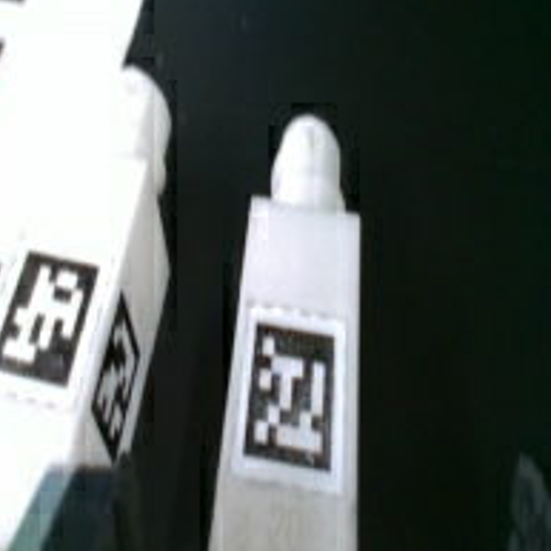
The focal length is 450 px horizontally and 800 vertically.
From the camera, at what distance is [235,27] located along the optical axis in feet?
0.630

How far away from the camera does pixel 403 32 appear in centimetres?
19.1

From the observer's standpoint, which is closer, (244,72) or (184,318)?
(184,318)

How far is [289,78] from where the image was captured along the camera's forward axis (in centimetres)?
18.2

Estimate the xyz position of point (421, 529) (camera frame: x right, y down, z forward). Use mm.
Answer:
(40, 39, 123)

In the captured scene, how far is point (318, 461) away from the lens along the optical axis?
3.95 inches

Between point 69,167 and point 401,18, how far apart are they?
0.138m

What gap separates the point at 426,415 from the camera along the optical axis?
134 millimetres

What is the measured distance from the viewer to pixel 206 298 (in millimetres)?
148

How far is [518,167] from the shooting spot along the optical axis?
0.544 feet

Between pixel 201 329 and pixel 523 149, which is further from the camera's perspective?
pixel 523 149

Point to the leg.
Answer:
(292, 372)

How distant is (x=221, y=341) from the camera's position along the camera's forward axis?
14.3 centimetres

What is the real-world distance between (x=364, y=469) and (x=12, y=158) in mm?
138

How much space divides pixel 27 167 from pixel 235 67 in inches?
3.11

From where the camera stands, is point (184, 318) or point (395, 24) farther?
point (395, 24)

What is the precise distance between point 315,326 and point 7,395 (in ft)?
0.234

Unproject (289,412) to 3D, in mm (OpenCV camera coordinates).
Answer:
(3, 18, 104)
